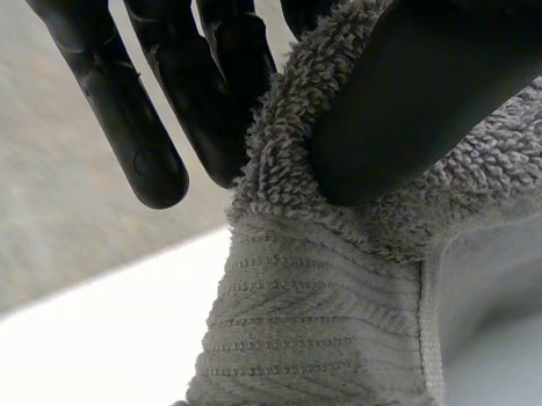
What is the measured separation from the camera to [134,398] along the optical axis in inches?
17.83

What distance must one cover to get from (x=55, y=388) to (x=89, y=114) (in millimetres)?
374

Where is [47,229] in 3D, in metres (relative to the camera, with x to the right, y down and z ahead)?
(-0.335, 0.039, 0.696)

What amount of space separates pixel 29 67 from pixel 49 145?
0.360 feet

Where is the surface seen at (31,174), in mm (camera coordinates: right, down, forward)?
(-346, -42, 672)

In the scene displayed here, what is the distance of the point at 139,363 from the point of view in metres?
0.50

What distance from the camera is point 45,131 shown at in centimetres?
66.2

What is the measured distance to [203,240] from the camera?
749mm

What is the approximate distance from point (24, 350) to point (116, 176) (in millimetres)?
267

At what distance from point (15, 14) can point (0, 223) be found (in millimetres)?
293

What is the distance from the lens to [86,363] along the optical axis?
1.720 feet

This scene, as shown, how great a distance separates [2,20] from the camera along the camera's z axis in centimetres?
61.4

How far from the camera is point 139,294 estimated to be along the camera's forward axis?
0.64 m

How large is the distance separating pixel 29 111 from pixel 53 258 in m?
0.22

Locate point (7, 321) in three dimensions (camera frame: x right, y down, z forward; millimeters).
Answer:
(-384, 173, 680)

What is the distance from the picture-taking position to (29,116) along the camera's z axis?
65.2cm

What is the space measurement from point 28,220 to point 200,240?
0.25 m

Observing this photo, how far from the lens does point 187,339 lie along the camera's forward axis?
51.4 cm
